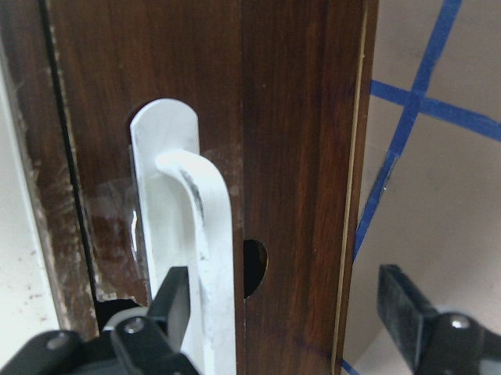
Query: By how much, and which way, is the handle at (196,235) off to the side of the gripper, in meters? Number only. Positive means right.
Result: -0.03
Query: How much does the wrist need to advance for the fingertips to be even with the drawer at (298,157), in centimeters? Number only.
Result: 7
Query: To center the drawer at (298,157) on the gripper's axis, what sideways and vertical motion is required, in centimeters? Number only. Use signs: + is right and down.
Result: (1, -4)
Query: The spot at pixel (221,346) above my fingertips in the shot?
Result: no
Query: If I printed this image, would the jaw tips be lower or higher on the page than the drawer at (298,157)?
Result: lower
